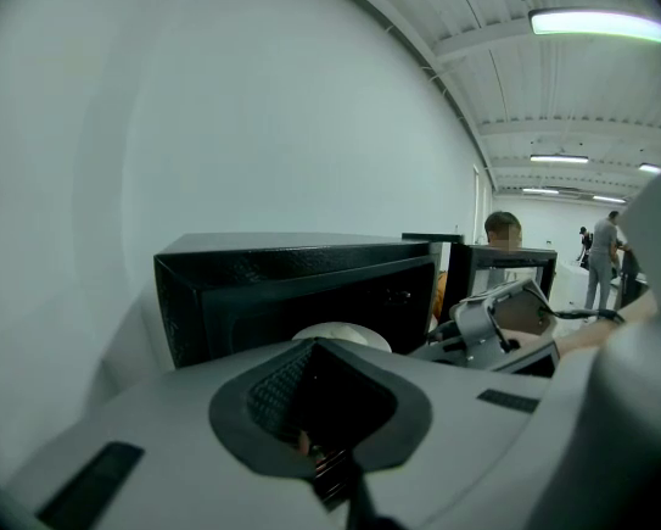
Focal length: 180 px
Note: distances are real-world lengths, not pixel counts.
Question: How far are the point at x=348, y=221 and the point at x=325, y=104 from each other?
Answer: That's roughly 20.9 inches.

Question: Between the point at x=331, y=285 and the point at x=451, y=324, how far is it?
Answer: About 5.6 inches, straight-line.

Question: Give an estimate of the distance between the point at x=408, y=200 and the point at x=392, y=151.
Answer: 13.1 inches or so.

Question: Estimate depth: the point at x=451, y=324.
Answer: The point at x=451, y=324 sits about 7.0 inches away.

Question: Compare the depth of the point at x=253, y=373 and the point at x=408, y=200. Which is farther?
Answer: The point at x=408, y=200 is farther.

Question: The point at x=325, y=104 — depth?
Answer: Its depth is about 24.2 inches.

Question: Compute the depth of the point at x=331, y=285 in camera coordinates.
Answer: I'd estimate 5.5 inches.

